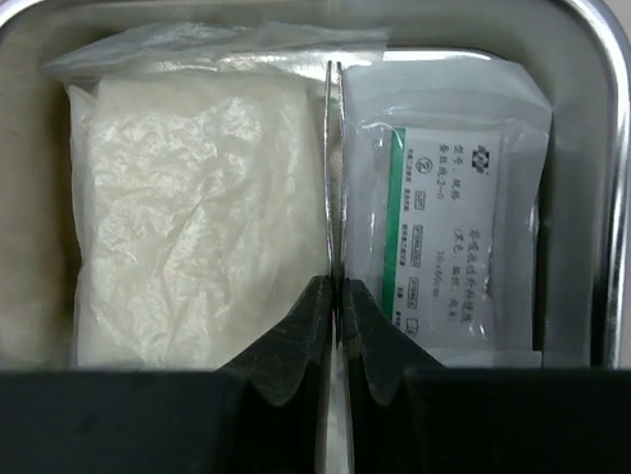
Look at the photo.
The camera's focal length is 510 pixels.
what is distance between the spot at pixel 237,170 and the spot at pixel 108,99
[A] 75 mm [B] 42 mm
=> B
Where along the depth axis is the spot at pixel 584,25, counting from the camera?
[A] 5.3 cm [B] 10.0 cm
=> B
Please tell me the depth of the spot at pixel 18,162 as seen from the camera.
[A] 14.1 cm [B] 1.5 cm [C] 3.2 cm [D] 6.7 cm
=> A
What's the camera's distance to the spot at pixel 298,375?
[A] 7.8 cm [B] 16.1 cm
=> A
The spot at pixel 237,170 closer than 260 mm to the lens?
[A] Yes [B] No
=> A
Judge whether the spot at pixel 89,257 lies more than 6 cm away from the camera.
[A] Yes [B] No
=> A
